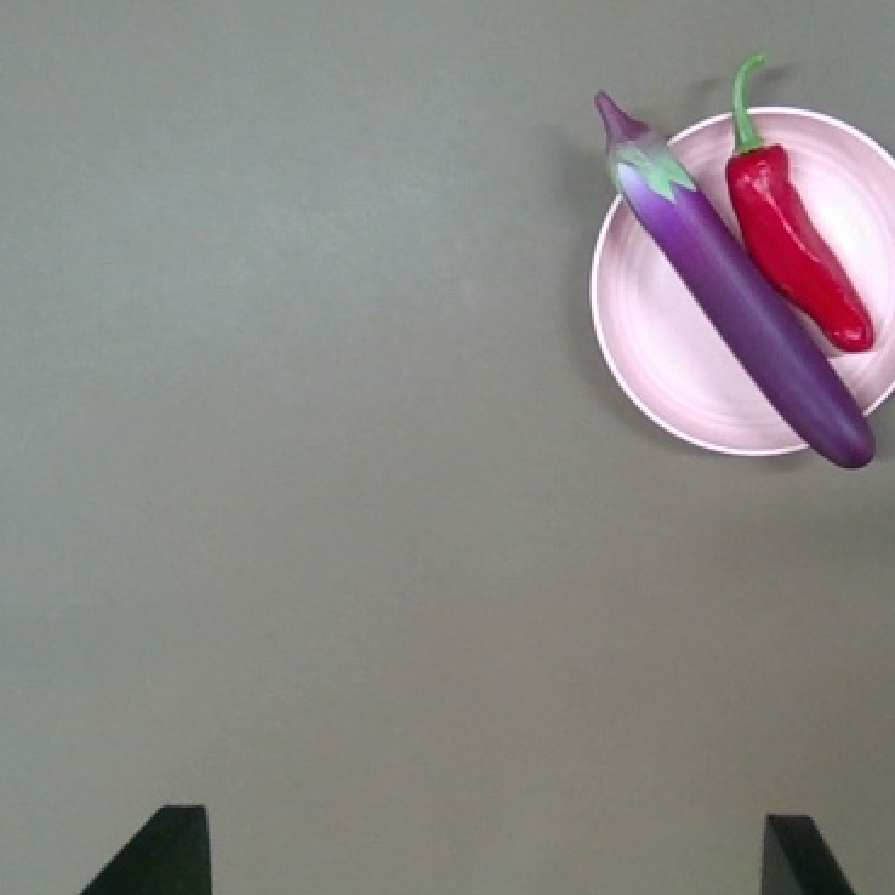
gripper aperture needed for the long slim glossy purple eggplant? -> 3.5 centimetres
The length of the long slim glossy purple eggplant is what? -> 25.3 centimetres
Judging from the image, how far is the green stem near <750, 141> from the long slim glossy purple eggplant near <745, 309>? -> 9.4 centimetres
